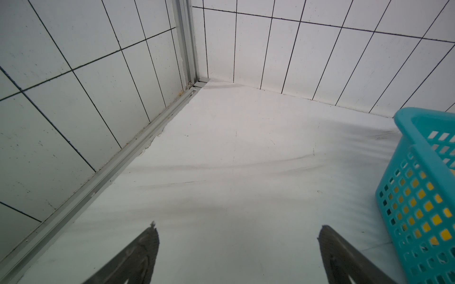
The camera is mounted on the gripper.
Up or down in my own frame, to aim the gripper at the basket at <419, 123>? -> The gripper should go up.
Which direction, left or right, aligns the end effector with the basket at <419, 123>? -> Right, no doubt.
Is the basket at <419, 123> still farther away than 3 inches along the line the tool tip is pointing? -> Yep.
